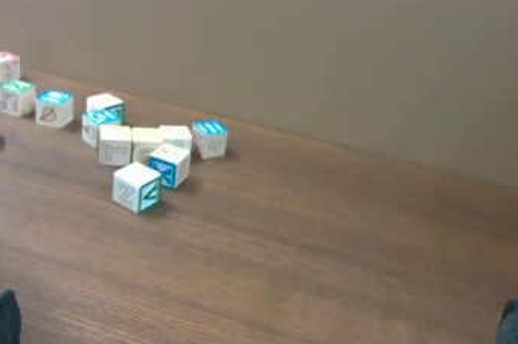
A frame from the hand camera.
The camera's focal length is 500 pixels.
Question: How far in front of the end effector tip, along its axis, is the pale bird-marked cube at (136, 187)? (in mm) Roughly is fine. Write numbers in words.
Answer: two hundred ninety-three millimetres

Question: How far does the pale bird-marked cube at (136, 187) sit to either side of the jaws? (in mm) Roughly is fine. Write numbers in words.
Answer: left one hundred six millimetres

